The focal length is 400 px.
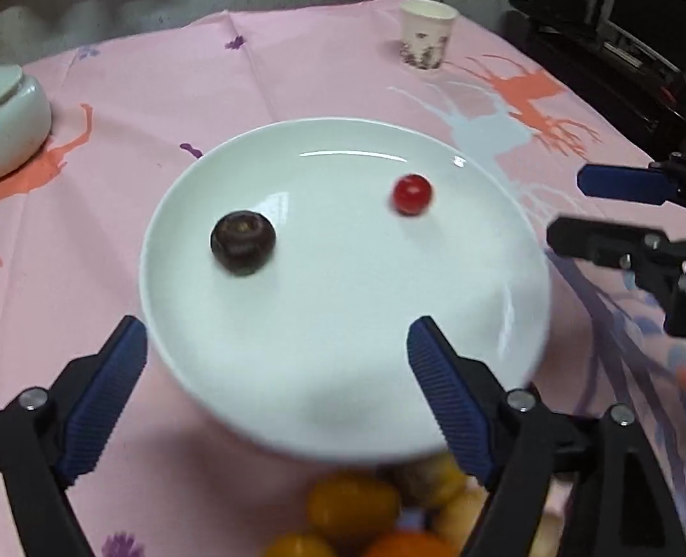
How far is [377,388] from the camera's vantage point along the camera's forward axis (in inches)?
8.37

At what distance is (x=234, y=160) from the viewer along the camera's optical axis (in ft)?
0.894

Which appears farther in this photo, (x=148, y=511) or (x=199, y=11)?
(x=199, y=11)

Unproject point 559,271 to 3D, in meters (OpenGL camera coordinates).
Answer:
(0.173, -0.001, -0.281)

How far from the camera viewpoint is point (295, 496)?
17.9cm

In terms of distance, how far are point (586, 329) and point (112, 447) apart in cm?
31.6

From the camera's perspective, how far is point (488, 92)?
1.345ft

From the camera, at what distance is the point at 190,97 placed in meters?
0.354

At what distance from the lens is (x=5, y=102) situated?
234 mm

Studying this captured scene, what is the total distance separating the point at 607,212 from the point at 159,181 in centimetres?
41.3

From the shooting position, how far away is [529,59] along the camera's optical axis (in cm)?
48.7

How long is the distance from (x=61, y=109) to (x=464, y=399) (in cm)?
46.2

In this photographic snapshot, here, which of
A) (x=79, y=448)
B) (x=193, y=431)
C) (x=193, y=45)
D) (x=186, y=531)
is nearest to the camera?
(x=79, y=448)

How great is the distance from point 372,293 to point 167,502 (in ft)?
0.561

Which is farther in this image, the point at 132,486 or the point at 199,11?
the point at 199,11

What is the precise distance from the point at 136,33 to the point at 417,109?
828 mm

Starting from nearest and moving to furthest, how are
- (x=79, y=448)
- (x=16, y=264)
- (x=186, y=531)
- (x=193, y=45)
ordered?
(x=79, y=448) → (x=186, y=531) → (x=16, y=264) → (x=193, y=45)

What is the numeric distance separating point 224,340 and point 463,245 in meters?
0.176

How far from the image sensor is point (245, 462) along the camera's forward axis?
185 millimetres

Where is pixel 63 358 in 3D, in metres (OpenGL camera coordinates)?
(-0.166, -0.057, -0.193)

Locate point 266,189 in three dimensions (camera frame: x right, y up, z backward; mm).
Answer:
(-56, 65, -280)

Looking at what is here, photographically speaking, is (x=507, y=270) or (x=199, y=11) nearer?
(x=507, y=270)

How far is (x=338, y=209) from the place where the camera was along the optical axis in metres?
0.283
